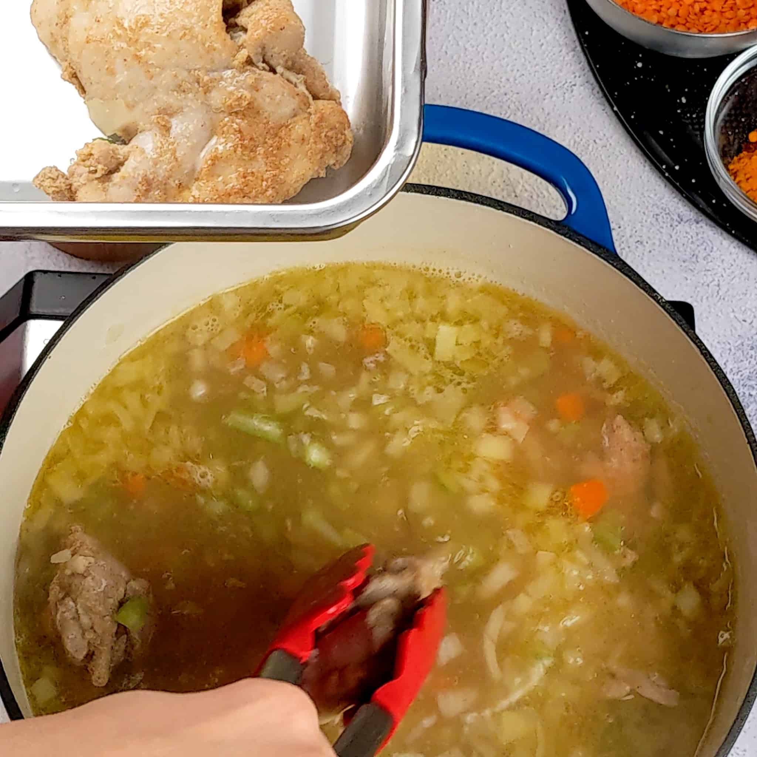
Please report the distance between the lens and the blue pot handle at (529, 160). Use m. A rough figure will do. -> 0.49 meters
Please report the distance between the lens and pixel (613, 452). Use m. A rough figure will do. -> 0.52 meters
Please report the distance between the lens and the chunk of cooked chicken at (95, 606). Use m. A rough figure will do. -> 0.48 meters
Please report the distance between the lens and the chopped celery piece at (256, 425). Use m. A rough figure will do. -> 0.51 meters
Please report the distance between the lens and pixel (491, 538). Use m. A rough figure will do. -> 0.51 meters
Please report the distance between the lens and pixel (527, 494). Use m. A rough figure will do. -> 0.51 meters
